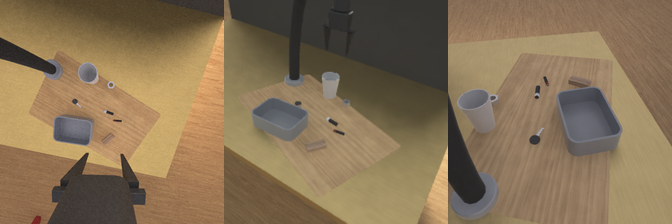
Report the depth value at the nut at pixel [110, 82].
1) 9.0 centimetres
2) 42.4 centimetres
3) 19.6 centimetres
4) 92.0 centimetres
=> 2
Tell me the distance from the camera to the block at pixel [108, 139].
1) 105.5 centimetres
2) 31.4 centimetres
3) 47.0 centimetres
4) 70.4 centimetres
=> 3
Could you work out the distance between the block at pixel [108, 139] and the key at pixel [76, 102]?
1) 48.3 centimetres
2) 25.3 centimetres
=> 2
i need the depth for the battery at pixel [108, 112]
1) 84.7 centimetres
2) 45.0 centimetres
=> 2
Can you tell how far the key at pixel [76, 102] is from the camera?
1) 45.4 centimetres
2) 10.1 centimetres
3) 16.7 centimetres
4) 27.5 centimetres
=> 1
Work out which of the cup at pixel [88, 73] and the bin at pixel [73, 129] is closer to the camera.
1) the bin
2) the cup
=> 2
